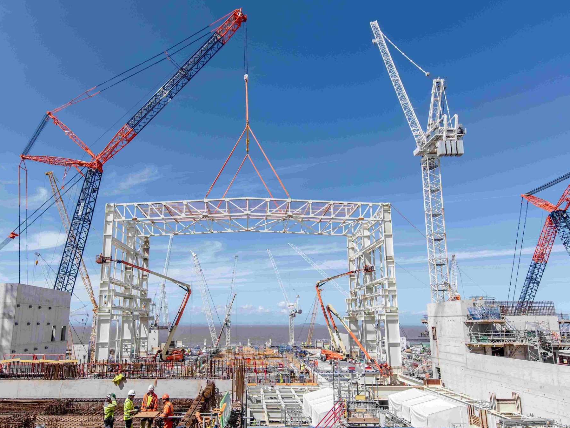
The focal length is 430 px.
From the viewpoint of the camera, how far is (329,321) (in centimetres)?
4105

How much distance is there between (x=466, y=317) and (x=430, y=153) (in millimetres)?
27045

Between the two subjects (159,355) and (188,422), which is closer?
(188,422)

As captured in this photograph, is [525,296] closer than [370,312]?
No

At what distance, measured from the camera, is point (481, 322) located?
1326 inches

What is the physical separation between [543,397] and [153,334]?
154ft

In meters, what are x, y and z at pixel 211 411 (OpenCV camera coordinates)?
(-2.65, 7.03, 15.06)

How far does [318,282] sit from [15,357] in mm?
26919

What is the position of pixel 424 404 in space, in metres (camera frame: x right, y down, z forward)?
(7.27, 10.07, 23.53)

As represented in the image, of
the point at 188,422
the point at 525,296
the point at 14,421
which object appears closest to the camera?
the point at 188,422

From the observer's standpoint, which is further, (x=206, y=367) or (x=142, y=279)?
(x=142, y=279)

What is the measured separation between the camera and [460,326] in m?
34.9

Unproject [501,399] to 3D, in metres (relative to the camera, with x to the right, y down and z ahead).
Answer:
(14.02, 12.16, 29.61)

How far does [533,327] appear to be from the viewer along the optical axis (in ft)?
111

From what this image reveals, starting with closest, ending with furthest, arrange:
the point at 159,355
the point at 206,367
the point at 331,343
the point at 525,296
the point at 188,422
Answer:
the point at 188,422 → the point at 206,367 → the point at 159,355 → the point at 331,343 → the point at 525,296

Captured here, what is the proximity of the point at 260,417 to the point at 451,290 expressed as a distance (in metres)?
35.0

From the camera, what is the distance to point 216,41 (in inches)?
1765

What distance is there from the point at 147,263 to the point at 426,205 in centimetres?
3499

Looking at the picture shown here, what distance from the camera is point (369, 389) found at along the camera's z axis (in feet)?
106

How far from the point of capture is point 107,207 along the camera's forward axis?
114 ft

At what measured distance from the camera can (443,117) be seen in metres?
54.0

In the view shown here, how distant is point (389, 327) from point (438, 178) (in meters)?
26.3

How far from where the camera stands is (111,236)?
1345 inches
